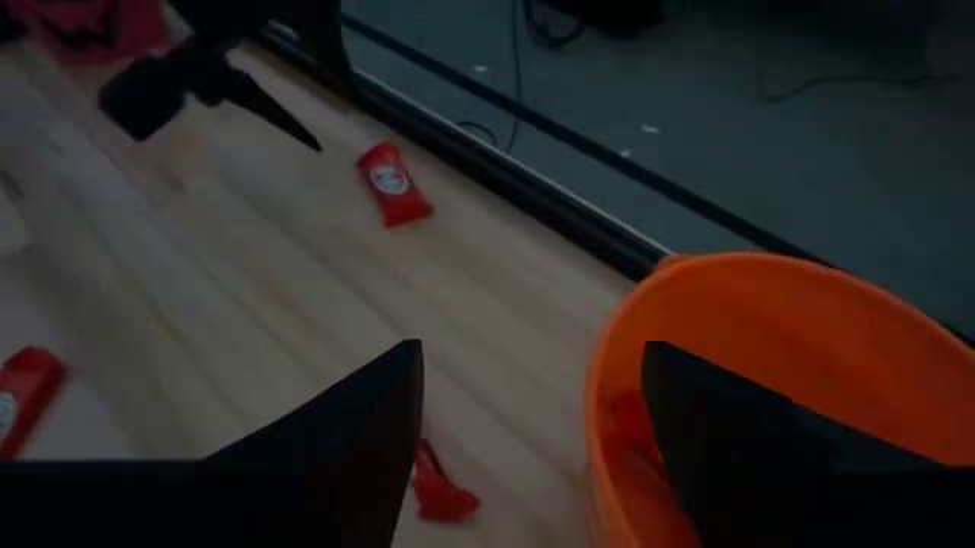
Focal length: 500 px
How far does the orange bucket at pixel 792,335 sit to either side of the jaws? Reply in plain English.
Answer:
The left-right offset of the orange bucket at pixel 792,335 with respect to the end effector is 4.7 in to the right.
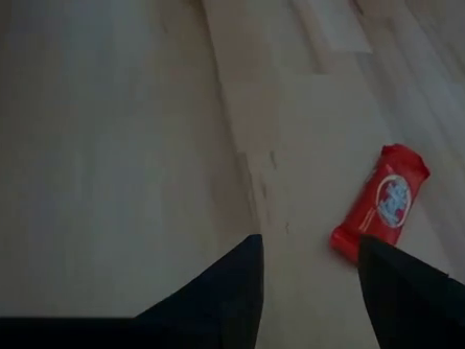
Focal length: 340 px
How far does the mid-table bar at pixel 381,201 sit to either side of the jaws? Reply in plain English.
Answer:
The left-right offset of the mid-table bar at pixel 381,201 with respect to the end effector is 1.8 in to the right.
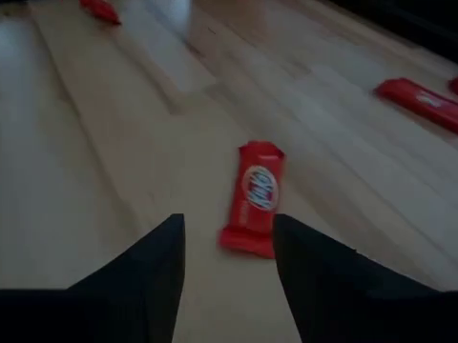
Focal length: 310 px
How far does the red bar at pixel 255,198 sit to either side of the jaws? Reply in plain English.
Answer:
The left-right offset of the red bar at pixel 255,198 with respect to the end effector is 0.9 in to the right.
